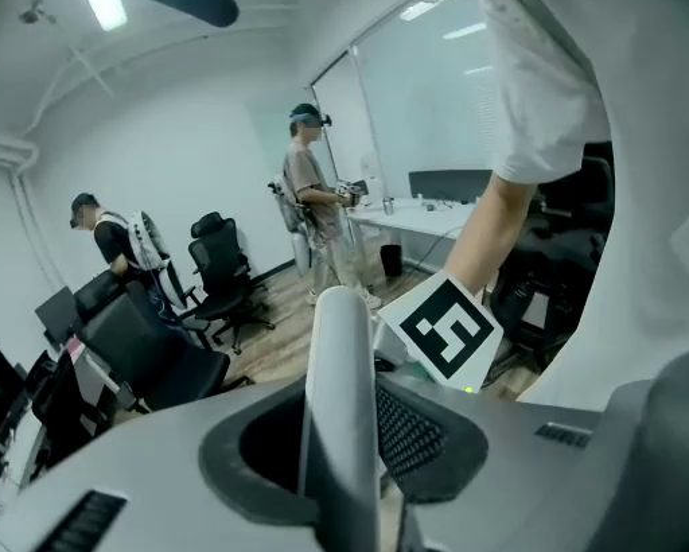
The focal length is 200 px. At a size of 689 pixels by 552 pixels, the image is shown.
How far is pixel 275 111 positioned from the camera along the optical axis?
224.2cm

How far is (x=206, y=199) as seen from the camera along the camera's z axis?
2.188 meters

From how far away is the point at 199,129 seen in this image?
1.866m

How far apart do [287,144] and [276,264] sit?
5.683ft

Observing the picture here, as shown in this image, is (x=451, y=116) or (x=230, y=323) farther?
(x=230, y=323)

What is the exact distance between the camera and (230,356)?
1660 millimetres

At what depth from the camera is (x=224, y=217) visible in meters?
2.369

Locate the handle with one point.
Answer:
[337, 374]

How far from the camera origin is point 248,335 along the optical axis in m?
1.866

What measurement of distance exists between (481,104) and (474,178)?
0.510m

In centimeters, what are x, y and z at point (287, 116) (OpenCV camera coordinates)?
(-79.5, -222.3, 234.3)

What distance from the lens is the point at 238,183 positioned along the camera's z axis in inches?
92.28

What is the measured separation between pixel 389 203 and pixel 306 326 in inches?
50.54

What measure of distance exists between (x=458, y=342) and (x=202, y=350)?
4.890 feet

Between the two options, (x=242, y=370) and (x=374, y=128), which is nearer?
(x=242, y=370)

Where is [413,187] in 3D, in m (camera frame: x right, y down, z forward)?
(0.631, -0.804, 1.712)

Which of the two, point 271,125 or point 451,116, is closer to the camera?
point 451,116

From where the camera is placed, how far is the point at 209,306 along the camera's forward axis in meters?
1.659
